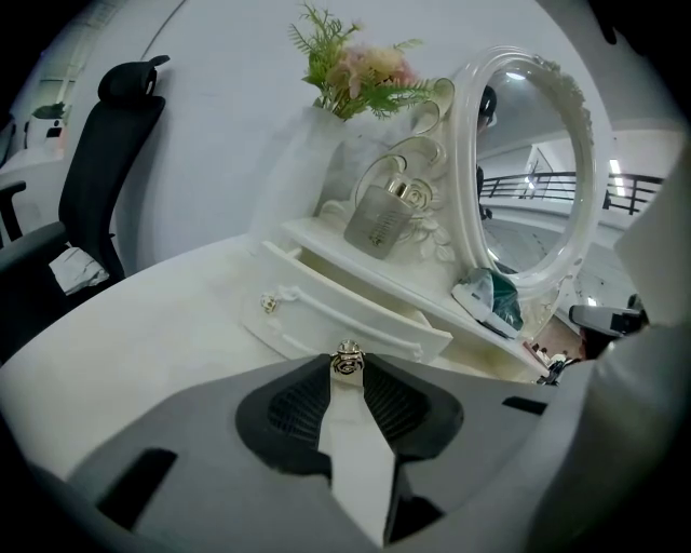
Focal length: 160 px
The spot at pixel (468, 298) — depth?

228 mm

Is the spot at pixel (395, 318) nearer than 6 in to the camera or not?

Yes

